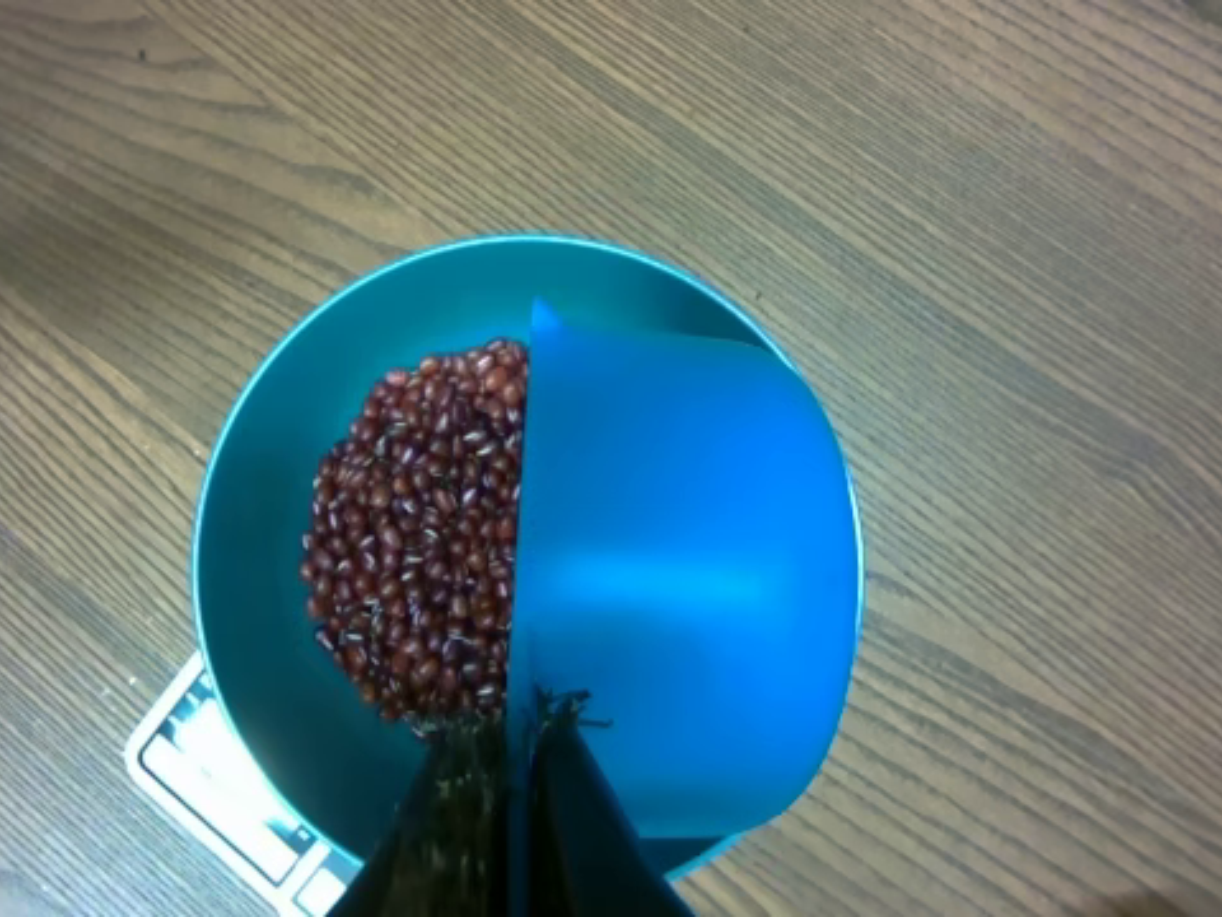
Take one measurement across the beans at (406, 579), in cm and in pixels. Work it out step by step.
True span ≈ 11.0 cm
Edge pixels: (395, 720), (425, 357)
Span in pixels = sqrt((425 - 395)^2 + (720 - 357)^2) = 364 px
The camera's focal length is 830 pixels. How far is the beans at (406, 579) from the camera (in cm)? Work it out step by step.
Distance from the camera = focal length * true span / span in pixels = 830 * 11.0 / 364 = 25.1 cm
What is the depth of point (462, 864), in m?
0.060
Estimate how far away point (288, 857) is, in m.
0.284
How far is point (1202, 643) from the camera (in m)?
0.298
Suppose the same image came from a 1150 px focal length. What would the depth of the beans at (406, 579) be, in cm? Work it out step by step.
Distance from the camera = focal length * true span / span in pixels = 1150 * 11.0 / 364 = 34.8 cm
